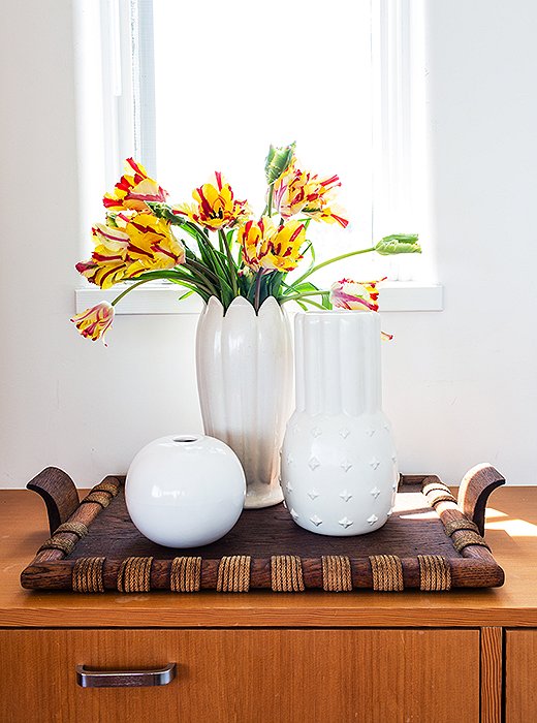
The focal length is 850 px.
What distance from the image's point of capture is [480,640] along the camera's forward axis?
0.98 metres

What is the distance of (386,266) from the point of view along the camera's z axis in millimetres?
1602

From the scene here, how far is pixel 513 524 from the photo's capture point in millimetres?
1288

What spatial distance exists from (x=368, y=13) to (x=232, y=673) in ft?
3.92

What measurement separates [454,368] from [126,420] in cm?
60

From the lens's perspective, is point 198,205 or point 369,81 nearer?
point 198,205

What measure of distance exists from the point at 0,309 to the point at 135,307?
0.25 m

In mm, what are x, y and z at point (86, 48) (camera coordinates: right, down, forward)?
(-323, -556, 1498)

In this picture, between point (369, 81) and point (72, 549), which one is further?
point (369, 81)

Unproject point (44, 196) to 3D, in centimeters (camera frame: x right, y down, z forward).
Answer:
(-40, -29, 150)

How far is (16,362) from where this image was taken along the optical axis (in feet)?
5.01

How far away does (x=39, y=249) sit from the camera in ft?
4.94

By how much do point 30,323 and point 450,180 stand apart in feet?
2.59

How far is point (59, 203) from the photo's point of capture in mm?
1497

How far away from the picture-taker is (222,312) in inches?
50.4

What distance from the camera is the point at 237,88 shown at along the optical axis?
5.21 feet

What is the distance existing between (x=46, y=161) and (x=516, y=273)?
2.80 feet

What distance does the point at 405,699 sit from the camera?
0.99m

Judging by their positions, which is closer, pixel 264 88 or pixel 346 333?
pixel 346 333

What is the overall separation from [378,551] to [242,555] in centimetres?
18

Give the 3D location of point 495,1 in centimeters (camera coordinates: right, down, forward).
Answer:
(39, -62, 146)

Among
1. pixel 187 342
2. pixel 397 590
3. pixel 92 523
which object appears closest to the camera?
pixel 397 590

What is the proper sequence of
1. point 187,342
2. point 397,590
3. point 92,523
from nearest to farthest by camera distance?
point 397,590 → point 92,523 → point 187,342
